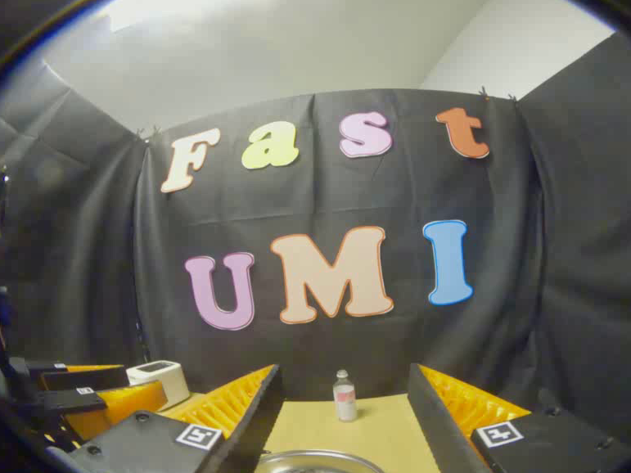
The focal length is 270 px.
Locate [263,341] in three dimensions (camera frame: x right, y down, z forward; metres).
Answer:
(-0.185, 0.394, 0.810)

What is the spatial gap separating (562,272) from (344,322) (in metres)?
0.813

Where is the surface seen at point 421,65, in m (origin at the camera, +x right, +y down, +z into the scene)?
(0.622, -1.273, 1.255)

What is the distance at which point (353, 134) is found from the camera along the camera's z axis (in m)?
0.937

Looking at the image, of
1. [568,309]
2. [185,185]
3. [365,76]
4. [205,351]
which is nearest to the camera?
[568,309]

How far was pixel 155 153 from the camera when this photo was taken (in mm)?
1031

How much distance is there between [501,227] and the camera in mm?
783

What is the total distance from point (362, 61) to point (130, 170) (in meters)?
1.356

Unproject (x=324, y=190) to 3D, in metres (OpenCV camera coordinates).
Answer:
(0.029, -0.180, 0.892)

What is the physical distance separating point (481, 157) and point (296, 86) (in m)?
1.042

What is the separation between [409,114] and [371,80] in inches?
26.94

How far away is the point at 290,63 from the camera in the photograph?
109.5cm

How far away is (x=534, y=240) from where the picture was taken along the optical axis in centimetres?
74.7

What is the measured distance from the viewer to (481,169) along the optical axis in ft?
2.777

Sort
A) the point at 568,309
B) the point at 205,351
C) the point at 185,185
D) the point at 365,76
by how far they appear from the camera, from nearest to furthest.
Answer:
the point at 568,309 → the point at 205,351 → the point at 185,185 → the point at 365,76

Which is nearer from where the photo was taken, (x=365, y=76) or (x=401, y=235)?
(x=401, y=235)

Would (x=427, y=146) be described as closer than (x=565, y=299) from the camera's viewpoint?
No

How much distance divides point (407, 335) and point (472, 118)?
3.454ft

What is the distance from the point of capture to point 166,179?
0.992 m

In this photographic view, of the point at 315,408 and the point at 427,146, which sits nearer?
the point at 315,408

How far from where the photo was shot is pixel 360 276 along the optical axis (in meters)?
0.813

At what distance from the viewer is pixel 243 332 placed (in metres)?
0.824

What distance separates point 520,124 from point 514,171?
36.6cm
